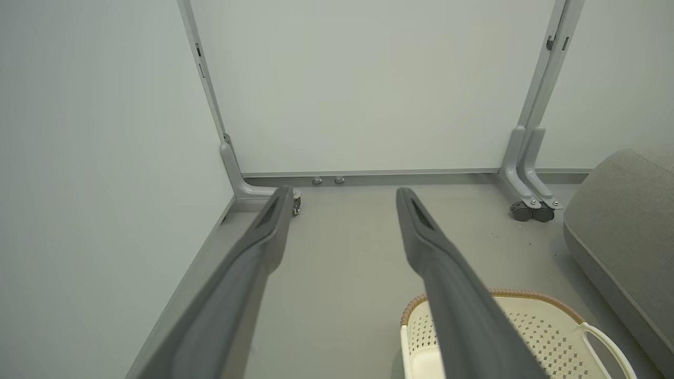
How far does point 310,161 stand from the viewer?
2.934ft

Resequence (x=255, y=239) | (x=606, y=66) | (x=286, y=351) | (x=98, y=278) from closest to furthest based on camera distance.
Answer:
(x=255, y=239), (x=98, y=278), (x=286, y=351), (x=606, y=66)

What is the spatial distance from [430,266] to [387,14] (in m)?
0.742

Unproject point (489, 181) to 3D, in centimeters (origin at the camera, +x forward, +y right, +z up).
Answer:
(95.1, 57.1, -0.1)

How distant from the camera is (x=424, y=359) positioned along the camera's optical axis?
477 mm

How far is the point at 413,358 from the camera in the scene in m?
0.473

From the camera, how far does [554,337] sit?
414mm

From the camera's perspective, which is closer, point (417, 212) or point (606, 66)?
point (417, 212)

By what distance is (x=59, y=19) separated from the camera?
0.991 ft

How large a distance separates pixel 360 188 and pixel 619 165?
0.678 meters

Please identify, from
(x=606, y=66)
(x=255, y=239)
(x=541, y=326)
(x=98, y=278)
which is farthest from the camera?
(x=606, y=66)

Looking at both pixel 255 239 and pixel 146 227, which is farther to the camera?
pixel 146 227

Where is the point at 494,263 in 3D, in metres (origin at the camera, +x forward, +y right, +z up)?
(0.663, 0.413, -0.217)

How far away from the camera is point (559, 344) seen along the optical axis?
1.348 feet

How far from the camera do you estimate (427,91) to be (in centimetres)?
75.9

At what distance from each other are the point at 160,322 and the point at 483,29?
1.021 metres

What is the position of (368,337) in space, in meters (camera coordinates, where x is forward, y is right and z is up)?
(0.529, 0.067, -0.328)

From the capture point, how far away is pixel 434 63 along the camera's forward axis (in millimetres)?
717

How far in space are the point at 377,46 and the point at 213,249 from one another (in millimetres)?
740

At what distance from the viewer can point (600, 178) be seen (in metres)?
0.526

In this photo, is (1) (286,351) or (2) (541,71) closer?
(1) (286,351)

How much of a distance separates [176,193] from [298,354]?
419 millimetres

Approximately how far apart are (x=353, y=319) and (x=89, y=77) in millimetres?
637
